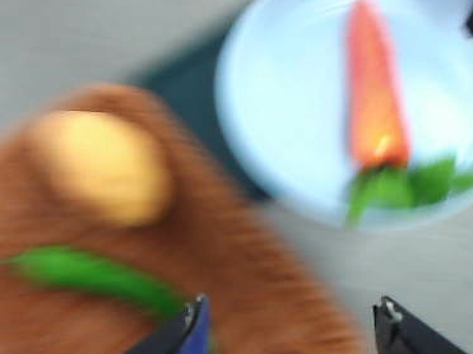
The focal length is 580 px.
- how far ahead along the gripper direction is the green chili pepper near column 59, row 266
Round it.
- 0.24m
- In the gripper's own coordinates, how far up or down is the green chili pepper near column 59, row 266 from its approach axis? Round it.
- 0.11m down
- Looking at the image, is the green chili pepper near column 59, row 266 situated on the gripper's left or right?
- left
